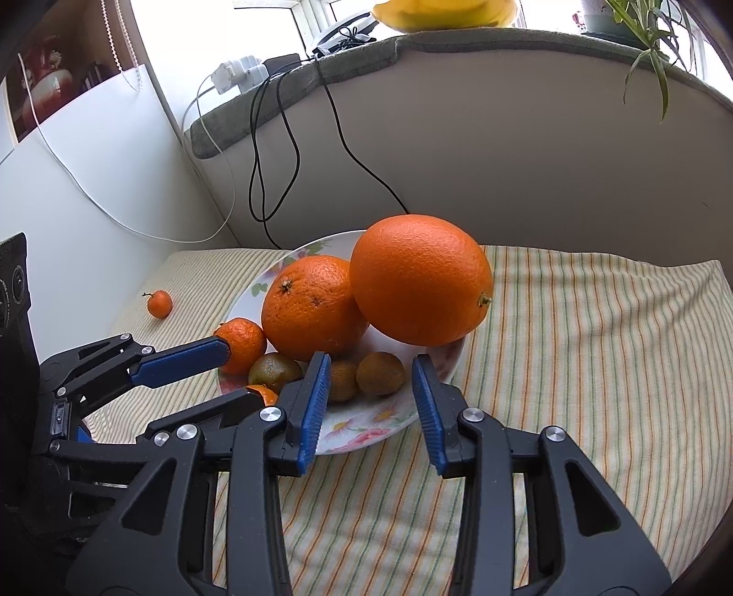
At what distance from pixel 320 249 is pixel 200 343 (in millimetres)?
139

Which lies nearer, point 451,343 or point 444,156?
point 451,343

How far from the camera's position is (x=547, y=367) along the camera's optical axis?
144mm

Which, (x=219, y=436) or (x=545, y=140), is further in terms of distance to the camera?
(x=545, y=140)

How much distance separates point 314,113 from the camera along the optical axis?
319 mm

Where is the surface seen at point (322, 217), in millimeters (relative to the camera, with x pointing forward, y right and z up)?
(456, -76, 121)

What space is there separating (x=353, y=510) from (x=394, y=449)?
0.146 ft

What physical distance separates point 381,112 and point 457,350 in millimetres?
295

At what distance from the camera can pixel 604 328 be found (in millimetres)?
140

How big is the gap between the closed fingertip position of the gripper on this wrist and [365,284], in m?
0.040

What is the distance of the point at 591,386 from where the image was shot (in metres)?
0.124

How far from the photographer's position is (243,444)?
0.062 metres

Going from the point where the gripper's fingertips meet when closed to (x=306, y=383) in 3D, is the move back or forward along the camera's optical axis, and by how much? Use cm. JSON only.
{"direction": "back", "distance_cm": 3.1}

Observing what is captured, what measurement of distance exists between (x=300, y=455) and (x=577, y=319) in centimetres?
18.6

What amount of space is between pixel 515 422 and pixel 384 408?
0.075 m

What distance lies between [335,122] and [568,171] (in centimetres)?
30.6

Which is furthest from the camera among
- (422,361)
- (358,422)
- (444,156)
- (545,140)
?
(444,156)

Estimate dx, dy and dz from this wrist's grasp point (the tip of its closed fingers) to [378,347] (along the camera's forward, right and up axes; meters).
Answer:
(0.054, 0.005, -0.001)

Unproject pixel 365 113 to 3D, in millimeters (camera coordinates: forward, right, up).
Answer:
(302, -3, 221)

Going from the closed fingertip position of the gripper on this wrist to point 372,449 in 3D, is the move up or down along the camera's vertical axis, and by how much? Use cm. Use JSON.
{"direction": "down", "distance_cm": 5.6}

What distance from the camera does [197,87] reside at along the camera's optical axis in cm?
40.7

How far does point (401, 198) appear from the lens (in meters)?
0.385

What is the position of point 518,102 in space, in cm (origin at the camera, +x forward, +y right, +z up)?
(22.8, 16.7, 20.9)

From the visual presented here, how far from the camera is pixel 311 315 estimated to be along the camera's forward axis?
15.2 centimetres

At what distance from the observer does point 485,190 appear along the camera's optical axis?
0.329m

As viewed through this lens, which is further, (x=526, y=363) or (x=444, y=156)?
(x=444, y=156)

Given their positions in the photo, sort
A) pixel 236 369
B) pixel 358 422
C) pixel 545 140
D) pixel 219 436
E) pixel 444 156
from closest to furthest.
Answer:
1. pixel 219 436
2. pixel 358 422
3. pixel 236 369
4. pixel 545 140
5. pixel 444 156
